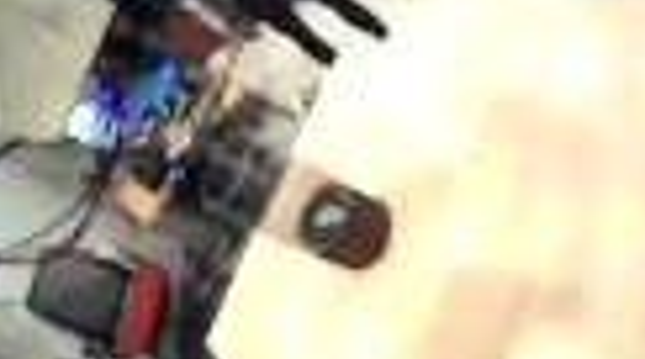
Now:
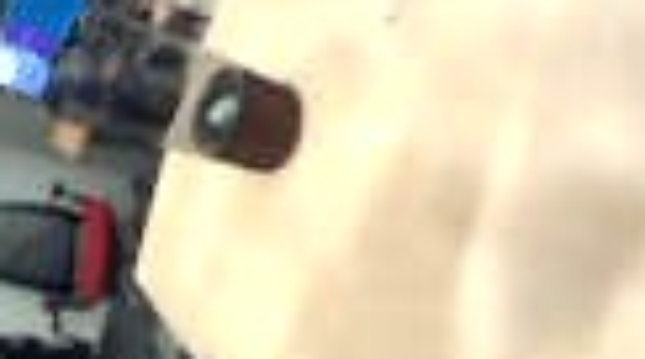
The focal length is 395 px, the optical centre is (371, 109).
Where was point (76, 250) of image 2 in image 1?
[123, 303]
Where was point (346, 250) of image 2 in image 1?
[421, 343]
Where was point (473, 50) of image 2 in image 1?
[536, 193]
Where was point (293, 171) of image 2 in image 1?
[378, 272]
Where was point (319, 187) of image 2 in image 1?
[398, 287]
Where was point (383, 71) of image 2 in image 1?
[462, 200]
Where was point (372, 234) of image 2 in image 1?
[445, 332]
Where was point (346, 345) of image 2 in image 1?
out of view
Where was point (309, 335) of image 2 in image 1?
out of view
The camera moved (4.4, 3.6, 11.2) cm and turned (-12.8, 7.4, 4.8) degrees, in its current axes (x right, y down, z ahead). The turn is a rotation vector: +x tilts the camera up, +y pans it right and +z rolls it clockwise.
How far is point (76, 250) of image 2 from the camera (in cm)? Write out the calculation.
In image 1: (123, 303)
Lens distortion: too large to triangulate
Depth ≈ 171.2 cm
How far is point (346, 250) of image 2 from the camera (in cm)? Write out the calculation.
In image 1: (421, 343)
Lens distortion: too large to triangulate
Depth ≈ 36.7 cm
